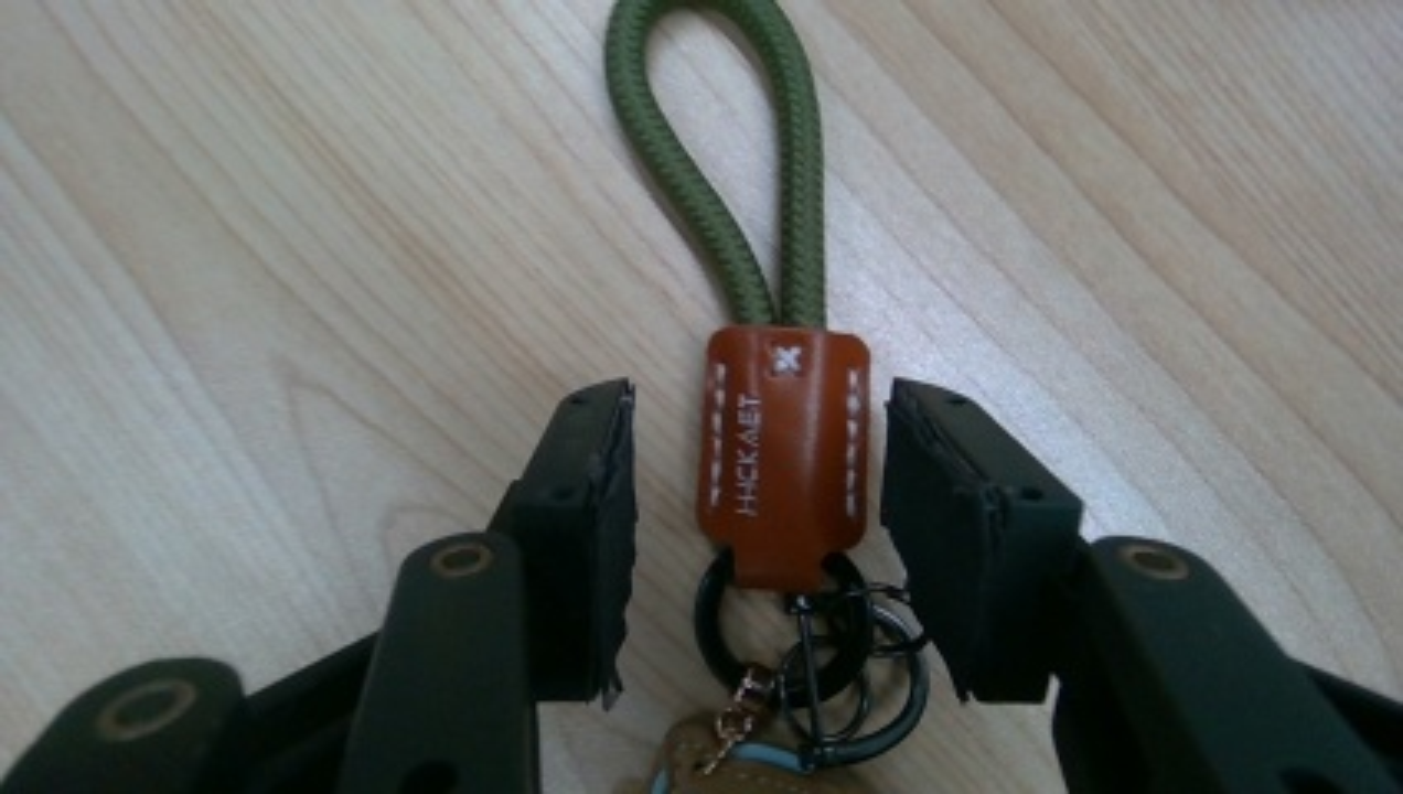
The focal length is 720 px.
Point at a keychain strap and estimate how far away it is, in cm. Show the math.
Pixel: (630, 34)
Edge pixels: (645, 165), (820, 161)
Apparent size = √((820 − 645)² + (165 − 161)²) = 175 px
Physical size ≈ 2.9 cm
Distance = focal length × physical size ÷ apparent size = 720 × 2.9 ÷ 175 = 11.9 cm
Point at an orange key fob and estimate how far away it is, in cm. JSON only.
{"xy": [782, 478], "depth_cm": 10.2}
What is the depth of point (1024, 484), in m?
0.07
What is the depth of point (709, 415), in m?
0.11
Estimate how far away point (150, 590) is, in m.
0.12
